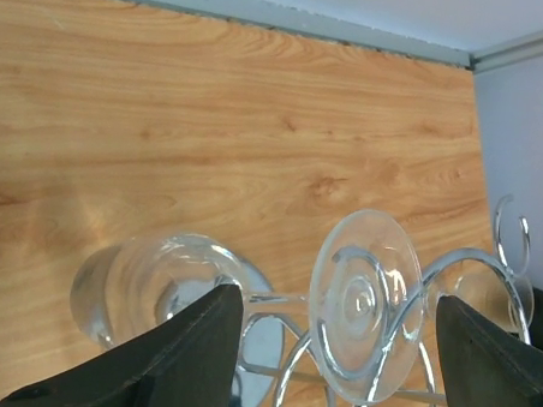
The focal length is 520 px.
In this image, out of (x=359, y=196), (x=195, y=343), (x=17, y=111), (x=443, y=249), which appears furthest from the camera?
(x=443, y=249)

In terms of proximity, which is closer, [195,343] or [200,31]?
[195,343]

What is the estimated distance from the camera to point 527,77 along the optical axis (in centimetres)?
76.0

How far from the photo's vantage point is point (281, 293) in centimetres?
46.8

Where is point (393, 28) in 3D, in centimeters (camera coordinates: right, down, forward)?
(15.1, -21.6, 63.5)

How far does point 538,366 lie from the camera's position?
8.1cm

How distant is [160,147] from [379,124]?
0.281 meters

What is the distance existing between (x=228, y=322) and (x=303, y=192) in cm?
37.3

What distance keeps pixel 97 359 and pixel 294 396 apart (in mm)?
407

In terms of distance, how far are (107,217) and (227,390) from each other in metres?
0.265

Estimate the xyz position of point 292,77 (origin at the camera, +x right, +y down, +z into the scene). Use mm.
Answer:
(22, -120, 505)

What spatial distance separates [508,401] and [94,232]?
1.076 feet

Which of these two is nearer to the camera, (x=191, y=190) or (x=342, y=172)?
(x=191, y=190)

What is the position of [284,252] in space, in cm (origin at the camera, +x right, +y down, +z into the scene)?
(1.3, 4.5, 47.7)

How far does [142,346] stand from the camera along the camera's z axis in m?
0.098

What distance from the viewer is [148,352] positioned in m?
0.094

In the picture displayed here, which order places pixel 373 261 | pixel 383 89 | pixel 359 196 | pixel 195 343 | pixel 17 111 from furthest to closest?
pixel 383 89, pixel 359 196, pixel 17 111, pixel 373 261, pixel 195 343

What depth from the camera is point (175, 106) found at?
0.417m

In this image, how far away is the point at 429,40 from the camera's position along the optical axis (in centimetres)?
70.7

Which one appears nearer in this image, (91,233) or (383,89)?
(91,233)

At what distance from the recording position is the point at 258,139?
0.470 m

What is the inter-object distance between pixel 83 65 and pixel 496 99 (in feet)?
2.136

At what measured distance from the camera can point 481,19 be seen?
641 mm
